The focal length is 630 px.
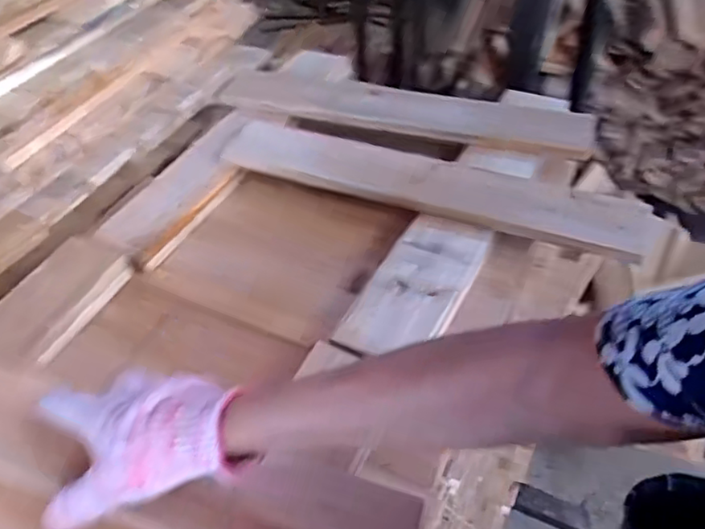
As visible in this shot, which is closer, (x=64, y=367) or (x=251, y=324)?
(x=64, y=367)

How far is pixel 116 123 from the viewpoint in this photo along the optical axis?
0.804 meters

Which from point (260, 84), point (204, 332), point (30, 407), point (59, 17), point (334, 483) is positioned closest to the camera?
point (334, 483)

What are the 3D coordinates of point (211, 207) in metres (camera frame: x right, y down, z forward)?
(-0.172, -0.069, 0.748)

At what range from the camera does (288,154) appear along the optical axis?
30.45 inches

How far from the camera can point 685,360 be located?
30.2cm

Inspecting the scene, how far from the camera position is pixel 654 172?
1.827 metres

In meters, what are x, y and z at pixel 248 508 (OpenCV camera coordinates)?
(-0.069, 0.161, 0.416)

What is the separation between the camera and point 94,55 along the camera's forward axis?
0.763m

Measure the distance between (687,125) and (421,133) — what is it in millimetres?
1269

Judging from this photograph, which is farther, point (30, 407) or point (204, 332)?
point (204, 332)

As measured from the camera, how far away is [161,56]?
2.713 feet

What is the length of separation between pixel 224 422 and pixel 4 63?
0.486 m

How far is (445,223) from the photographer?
0.678m

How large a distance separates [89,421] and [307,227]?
36.7 centimetres

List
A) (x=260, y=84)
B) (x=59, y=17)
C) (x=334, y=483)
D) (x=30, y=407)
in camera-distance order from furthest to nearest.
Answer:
1. (x=260, y=84)
2. (x=59, y=17)
3. (x=30, y=407)
4. (x=334, y=483)

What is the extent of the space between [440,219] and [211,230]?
26.7 centimetres

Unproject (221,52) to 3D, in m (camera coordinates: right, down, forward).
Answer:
(-0.198, -0.319, 0.926)

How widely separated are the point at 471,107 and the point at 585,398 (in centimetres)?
53.3

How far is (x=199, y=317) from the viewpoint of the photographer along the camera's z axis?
0.641 metres

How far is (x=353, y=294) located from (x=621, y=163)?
4.676 ft

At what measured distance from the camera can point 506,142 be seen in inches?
29.97
